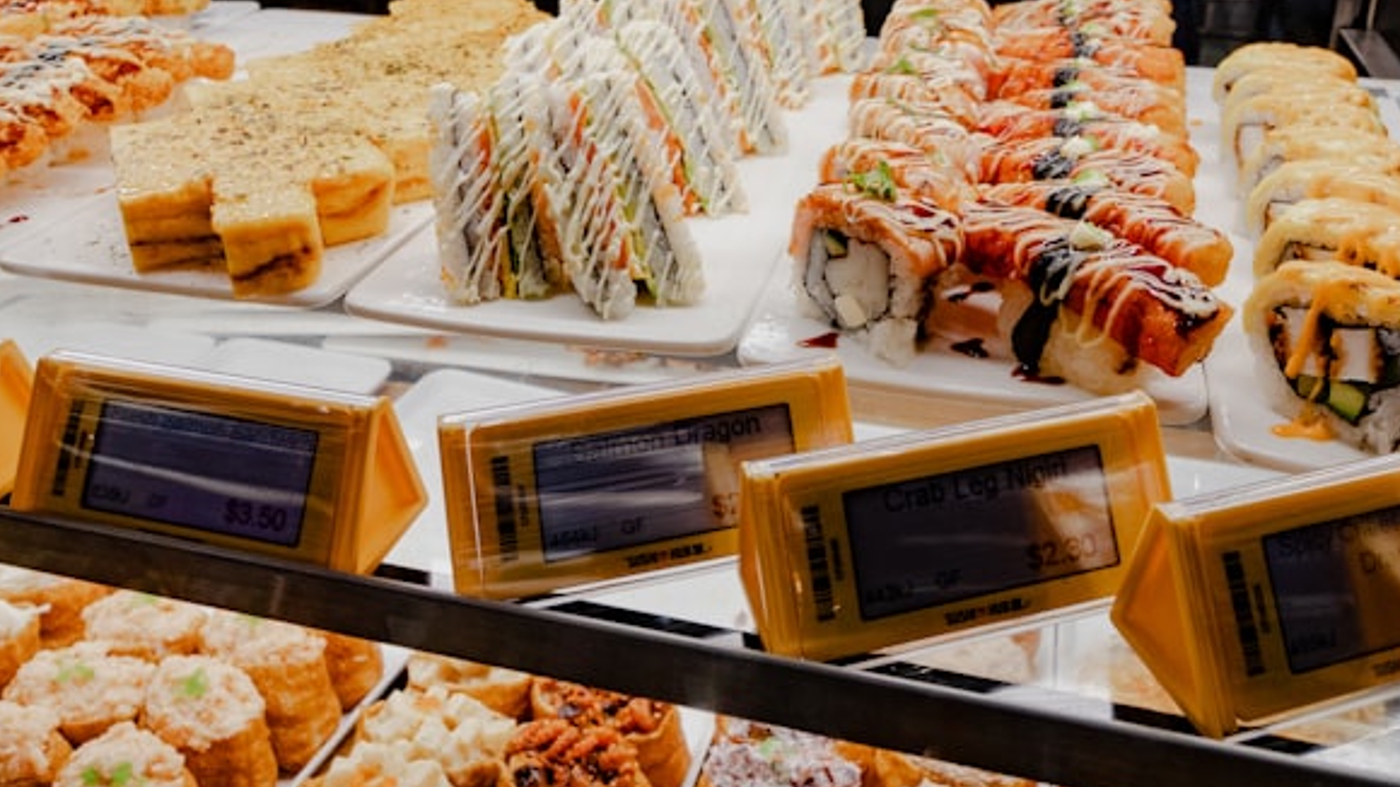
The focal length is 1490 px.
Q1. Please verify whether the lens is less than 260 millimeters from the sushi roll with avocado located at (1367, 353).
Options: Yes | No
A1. No

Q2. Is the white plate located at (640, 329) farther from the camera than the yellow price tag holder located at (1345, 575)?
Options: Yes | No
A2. Yes

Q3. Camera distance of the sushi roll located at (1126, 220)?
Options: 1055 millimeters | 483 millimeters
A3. 483 millimeters

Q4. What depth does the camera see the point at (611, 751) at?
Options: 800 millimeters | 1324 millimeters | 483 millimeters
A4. 483 millimeters

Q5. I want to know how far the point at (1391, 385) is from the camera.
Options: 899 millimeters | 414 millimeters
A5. 414 millimeters

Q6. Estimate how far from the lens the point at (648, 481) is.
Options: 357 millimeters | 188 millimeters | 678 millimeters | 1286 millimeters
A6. 357 millimeters

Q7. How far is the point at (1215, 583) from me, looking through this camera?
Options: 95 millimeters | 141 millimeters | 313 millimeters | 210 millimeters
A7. 313 millimeters

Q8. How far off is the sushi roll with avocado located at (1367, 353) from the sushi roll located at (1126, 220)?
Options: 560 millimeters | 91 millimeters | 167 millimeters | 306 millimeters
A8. 91 millimeters

